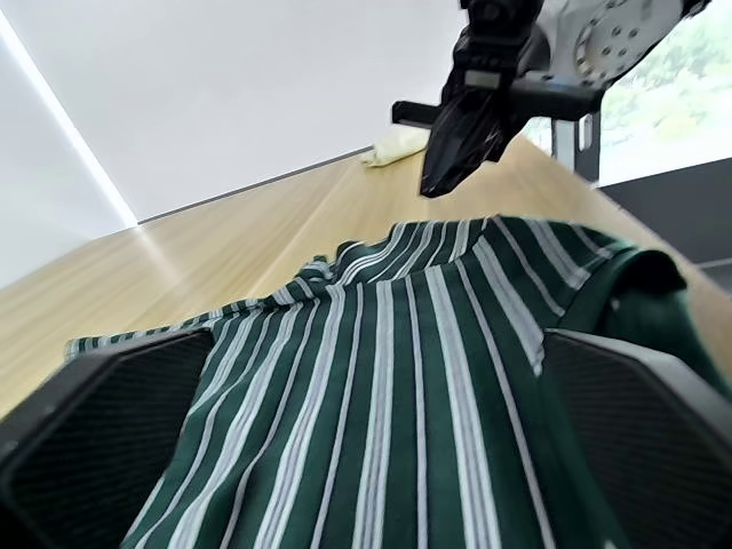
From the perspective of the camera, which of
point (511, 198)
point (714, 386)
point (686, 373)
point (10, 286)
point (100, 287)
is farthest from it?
point (10, 286)

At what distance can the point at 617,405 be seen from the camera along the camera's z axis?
0.067 m

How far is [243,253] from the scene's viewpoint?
414mm

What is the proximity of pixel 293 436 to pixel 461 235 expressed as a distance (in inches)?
6.89

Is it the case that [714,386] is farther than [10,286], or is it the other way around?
[10,286]

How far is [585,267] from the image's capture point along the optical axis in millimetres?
181

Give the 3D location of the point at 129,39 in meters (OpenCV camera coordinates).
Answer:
(-0.491, -0.525, 0.695)

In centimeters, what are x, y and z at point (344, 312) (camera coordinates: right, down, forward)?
(-1.8, 1.0, 23.1)

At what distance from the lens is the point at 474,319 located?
7.32 inches

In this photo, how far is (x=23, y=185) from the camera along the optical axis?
69.6cm

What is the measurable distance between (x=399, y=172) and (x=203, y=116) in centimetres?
53.2

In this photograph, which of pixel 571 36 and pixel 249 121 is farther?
pixel 249 121

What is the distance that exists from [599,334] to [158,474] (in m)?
0.163

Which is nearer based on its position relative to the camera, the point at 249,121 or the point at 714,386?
the point at 714,386

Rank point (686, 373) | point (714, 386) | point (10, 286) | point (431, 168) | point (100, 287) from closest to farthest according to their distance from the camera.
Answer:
point (686, 373), point (714, 386), point (431, 168), point (100, 287), point (10, 286)

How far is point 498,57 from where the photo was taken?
19.5cm

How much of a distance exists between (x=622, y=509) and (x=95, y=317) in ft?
1.517

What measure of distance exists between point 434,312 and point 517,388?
0.069 meters

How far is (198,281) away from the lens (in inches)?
14.80

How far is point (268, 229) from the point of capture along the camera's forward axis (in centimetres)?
46.4

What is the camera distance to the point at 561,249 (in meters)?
0.194

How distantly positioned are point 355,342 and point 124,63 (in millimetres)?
888

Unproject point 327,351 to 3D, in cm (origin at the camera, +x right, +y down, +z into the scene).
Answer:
(-2.6, 3.2, 20.3)
